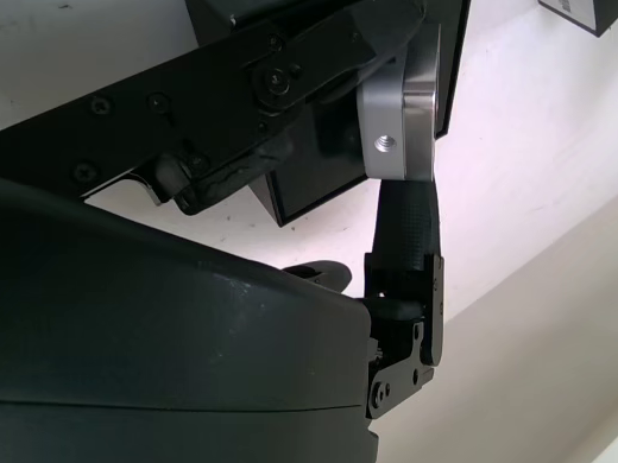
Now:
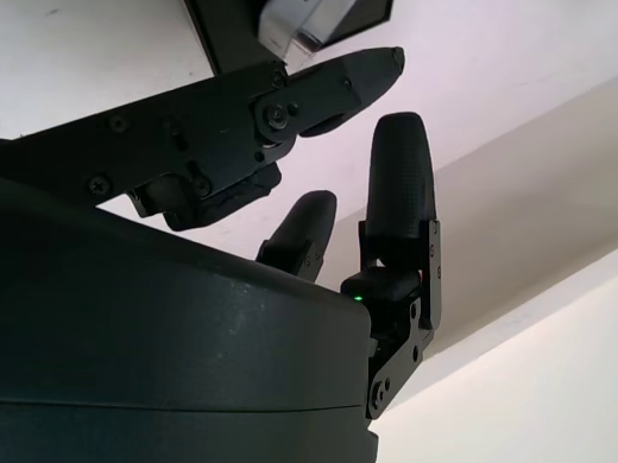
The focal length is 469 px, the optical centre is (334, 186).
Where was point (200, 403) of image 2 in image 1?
on the gripper
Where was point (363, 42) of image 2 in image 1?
hidden
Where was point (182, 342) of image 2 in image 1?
on the gripper
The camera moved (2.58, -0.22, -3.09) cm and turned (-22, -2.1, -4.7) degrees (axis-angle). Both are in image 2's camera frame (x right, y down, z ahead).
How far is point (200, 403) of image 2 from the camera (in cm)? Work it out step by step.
In image 1: it moves with the camera, so can't triangulate
Depth: about 6.2 cm
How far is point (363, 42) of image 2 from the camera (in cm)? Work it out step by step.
In image 1: hidden, so can't triangulate
Depth: about 27.9 cm
